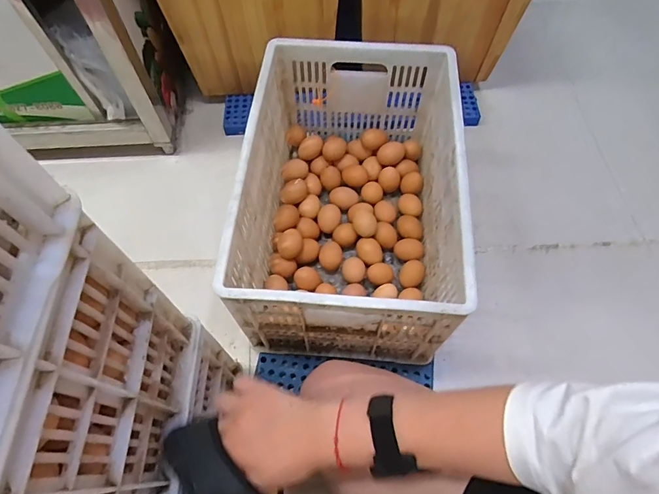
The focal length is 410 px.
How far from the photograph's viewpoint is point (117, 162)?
0.906 meters

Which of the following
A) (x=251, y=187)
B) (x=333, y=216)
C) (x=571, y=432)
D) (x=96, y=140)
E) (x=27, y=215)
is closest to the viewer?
(x=27, y=215)

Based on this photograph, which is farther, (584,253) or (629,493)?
(584,253)

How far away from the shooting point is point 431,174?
0.708 m

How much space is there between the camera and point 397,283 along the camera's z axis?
72.8 centimetres

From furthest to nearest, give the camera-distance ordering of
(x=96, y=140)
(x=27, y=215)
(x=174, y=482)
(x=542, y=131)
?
(x=542, y=131), (x=96, y=140), (x=174, y=482), (x=27, y=215)

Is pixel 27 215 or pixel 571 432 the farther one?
pixel 571 432

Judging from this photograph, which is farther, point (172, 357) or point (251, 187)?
point (251, 187)

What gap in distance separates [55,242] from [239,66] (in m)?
0.745

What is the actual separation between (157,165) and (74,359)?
0.701 m

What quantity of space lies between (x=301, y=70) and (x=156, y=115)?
1.034ft

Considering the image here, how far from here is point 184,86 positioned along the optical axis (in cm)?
96.4

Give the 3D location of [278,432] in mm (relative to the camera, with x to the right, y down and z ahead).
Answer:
(-48, 172, 383)

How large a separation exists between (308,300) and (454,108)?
359mm

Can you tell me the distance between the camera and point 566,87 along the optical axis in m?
1.018

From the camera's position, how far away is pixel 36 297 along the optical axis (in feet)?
0.751

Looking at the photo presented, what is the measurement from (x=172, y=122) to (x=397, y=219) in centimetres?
53.1

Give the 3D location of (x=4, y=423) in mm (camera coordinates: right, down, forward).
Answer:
(-160, 87, 203)

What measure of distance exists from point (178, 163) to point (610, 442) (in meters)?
0.869

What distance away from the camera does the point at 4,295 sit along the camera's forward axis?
8.56 inches

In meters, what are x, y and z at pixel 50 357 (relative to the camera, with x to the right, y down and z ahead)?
(-0.165, 0.065, 0.243)

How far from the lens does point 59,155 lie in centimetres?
88.5

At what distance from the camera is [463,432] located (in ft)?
1.117
